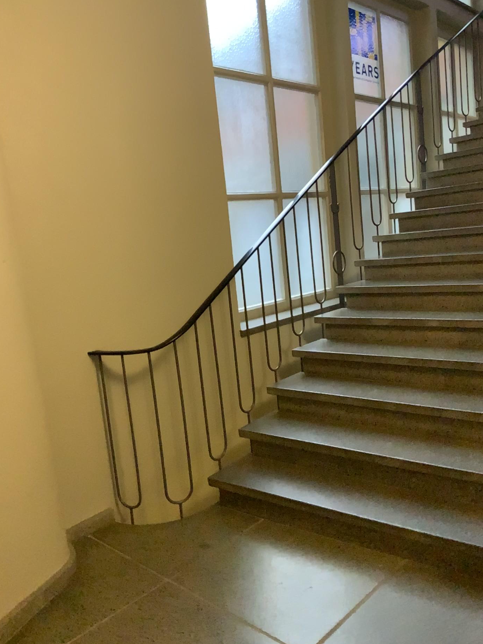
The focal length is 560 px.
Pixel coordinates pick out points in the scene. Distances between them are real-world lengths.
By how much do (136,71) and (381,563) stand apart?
272 cm

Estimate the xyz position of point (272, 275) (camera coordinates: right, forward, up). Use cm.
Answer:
(22, 401, 33)

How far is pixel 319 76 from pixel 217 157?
168 centimetres

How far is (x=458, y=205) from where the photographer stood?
4187mm

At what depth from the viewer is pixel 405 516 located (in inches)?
94.8

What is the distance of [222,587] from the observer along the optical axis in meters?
2.27

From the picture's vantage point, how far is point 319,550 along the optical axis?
247cm

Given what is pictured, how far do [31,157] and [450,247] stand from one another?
2831 millimetres

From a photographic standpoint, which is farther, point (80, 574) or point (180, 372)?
point (180, 372)

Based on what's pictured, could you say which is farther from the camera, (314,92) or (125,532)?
(314,92)

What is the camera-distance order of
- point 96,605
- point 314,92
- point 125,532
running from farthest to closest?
point 314,92 > point 125,532 > point 96,605

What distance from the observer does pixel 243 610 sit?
2113mm

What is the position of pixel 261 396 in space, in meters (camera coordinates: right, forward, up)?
(0.13, 3.74, -0.50)

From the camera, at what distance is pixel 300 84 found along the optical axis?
4453 millimetres

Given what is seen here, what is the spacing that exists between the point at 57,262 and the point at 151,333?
27.2 inches

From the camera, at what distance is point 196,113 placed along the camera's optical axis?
336 cm

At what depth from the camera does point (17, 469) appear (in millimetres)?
2212

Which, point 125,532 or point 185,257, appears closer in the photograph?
point 125,532

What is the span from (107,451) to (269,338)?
54.0 inches

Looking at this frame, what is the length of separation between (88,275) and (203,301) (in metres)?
0.62

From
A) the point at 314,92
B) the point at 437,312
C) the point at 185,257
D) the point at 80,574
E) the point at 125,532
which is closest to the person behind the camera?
the point at 80,574

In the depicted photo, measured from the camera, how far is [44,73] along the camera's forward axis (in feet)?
8.62

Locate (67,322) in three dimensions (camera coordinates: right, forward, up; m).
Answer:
(-0.86, 2.76, 0.00)
